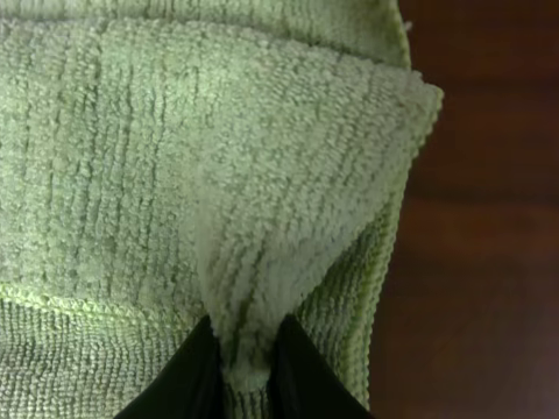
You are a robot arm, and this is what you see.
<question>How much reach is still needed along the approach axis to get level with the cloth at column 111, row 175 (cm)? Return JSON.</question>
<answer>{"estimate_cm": 2.4}</answer>
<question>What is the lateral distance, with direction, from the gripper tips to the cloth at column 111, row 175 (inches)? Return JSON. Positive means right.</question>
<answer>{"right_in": -1.4}</answer>
